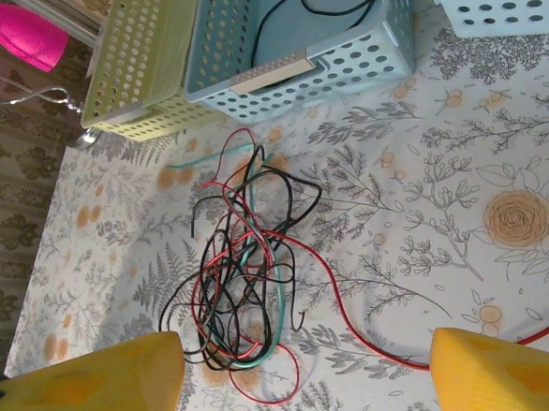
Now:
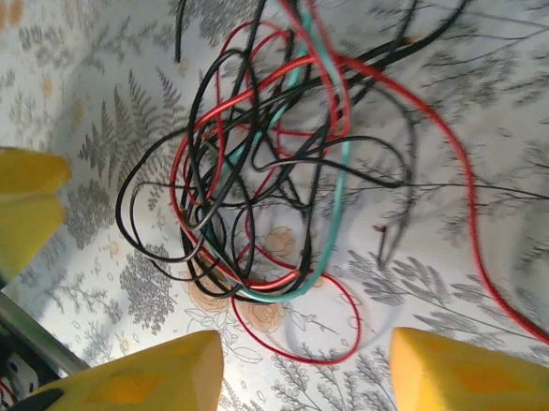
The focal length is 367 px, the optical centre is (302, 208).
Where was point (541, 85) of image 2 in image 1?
[360, 228]
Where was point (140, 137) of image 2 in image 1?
[172, 281]
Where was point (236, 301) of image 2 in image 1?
[232, 373]
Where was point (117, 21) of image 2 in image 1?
[159, 214]
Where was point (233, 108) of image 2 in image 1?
[223, 257]
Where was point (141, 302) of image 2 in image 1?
hidden
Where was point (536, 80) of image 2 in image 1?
[357, 226]
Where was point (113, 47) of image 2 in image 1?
[156, 229]
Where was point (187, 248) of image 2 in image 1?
[201, 343]
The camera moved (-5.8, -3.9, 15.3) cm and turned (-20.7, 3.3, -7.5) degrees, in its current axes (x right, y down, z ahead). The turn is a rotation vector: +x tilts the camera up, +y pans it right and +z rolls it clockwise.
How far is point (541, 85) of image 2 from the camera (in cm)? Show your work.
In image 1: (360, 228)
Lens distortion: small
With the camera's turn undone = (360, 228) rotated by (20.7, -3.3, 7.5) degrees = (346, 99)
Disparity in x = 346 - 541 = -195 px
Pixels from centre = 346 - 302 = 44 px
Depth = (focal length * move right - pixels from centre * move ahead) / disparity = (367 * (-5.8) - 44 * 15.3) / (-195) = (-2128.6 - 673.2) / (-195) = -2801.8 / (-195) = 14.4 cm
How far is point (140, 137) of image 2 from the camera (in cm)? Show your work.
In image 1: (172, 281)
Lens distortion: small
With the camera's turn undone = (172, 281) rotated by (20.7, -3.3, 7.5) degrees = (147, 128)
Disparity in y = 128 - 137 = -9 px, too small to triangulate
Estimated depth: about 26.0 cm
